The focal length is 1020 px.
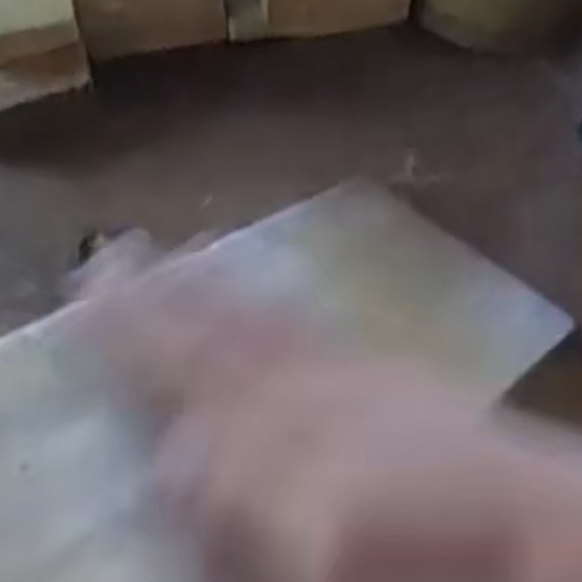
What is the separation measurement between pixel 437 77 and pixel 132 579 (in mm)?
290

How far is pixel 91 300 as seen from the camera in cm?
30.2

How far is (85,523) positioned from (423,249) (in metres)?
0.195

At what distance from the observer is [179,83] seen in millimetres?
453

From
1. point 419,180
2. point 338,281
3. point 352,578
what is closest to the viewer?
point 352,578

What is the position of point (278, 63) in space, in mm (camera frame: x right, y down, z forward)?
(-5, -101, 453)

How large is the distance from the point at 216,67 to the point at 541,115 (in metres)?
0.145

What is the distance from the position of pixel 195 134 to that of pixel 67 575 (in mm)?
252

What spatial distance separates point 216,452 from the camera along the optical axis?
25.5 cm

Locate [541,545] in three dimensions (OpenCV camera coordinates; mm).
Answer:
(58, 59, 239)

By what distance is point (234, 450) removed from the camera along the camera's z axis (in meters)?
0.255

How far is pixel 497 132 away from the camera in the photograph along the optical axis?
0.446 meters

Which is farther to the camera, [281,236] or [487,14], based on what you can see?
[487,14]

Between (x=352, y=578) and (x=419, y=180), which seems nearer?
(x=352, y=578)

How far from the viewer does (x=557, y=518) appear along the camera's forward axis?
243 millimetres

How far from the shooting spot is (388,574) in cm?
23.1

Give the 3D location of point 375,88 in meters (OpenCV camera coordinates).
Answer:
(0.037, -0.089, 0.450)

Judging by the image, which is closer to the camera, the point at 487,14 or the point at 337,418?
the point at 337,418

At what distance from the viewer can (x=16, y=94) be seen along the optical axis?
1.386ft

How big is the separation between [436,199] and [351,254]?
0.076m

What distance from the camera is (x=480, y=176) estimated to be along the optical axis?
1.436 ft

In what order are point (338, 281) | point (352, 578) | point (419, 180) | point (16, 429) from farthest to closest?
point (419, 180), point (338, 281), point (16, 429), point (352, 578)

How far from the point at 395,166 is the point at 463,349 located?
0.453 ft
